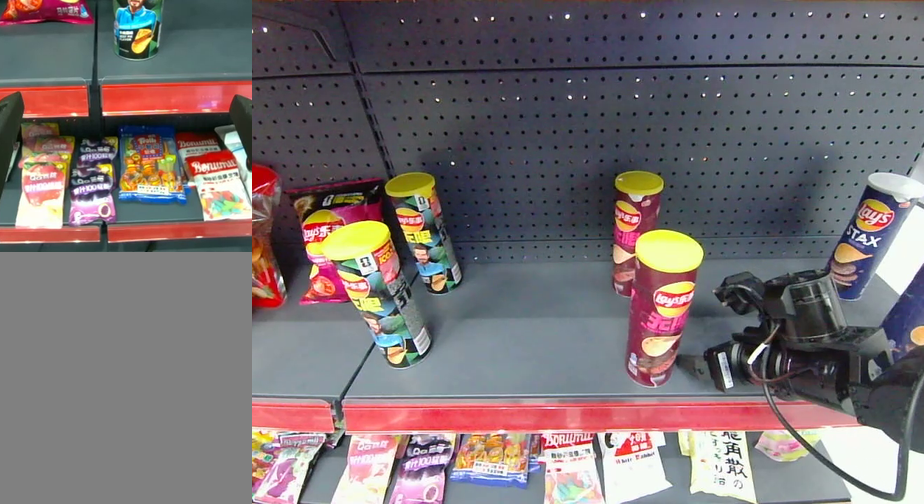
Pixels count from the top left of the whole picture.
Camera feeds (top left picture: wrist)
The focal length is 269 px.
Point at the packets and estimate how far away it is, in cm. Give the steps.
Pixel: (150, 164)
Edge pixels: (120, 164), (180, 164)
Apparent size = 180 - 120 = 60 px
True size ≈ 15.6 cm
Distance = focal length · true size / apparent size = 269 · 15.6 / 60 = 69.9 cm
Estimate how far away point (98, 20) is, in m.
0.483
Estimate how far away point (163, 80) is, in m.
0.335
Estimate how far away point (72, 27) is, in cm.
46.6
